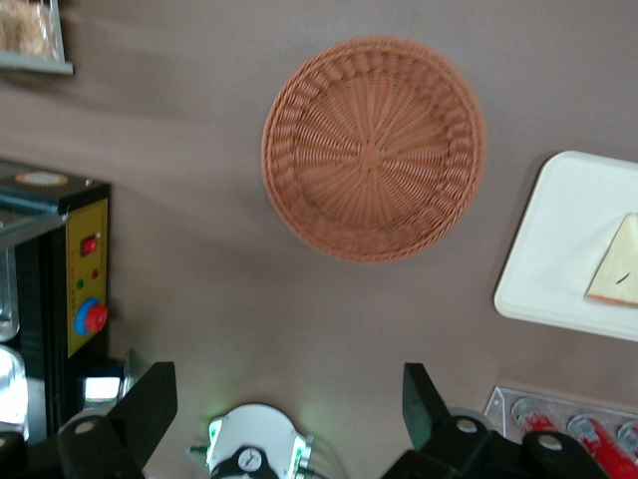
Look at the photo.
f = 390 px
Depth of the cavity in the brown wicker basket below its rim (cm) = 4.6
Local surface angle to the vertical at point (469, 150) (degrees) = 31
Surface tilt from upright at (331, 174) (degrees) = 90
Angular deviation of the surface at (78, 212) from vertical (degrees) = 1
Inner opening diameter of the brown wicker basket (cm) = 27.4
